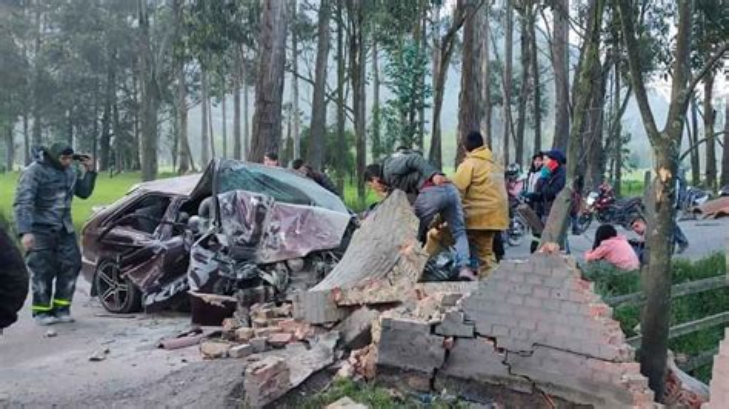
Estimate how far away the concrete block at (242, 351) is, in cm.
630.5
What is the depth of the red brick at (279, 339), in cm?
645.3
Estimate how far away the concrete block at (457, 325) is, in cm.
562.9
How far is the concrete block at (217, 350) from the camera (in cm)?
637.9
